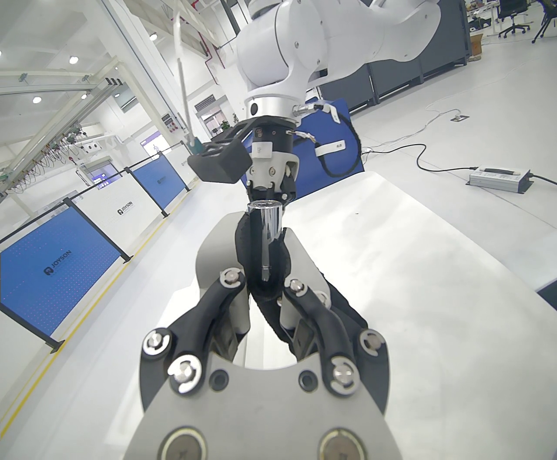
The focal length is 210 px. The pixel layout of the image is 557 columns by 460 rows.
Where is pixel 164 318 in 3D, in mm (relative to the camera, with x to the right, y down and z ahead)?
(-226, 187, 453)

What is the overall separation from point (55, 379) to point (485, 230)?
3.246 metres

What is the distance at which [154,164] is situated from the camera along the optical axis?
15.292 feet

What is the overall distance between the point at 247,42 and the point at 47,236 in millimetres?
3396

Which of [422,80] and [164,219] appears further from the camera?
[164,219]

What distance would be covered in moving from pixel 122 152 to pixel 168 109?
1.762 m

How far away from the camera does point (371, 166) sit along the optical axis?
77.10 inches

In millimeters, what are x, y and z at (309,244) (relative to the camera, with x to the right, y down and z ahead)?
(100, 24, 483)

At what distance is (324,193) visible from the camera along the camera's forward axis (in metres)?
0.645

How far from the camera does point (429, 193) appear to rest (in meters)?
1.302

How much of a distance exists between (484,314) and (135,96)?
7174 millimetres

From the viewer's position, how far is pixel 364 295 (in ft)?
1.040

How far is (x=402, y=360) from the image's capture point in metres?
0.228

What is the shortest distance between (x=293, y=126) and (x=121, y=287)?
10.048 feet

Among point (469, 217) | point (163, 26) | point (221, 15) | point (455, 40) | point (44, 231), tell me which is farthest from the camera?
point (221, 15)

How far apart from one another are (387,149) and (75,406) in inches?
131.94

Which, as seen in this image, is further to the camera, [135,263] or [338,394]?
[135,263]

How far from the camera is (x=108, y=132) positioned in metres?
5.574

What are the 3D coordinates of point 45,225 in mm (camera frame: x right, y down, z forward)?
(-2713, -98, 2384)

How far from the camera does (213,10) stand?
583.5 cm

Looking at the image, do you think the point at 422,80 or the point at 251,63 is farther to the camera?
the point at 422,80

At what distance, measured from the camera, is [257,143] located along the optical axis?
27.3cm

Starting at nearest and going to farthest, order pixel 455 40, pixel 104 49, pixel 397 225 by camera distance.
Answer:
1. pixel 397 225
2. pixel 455 40
3. pixel 104 49
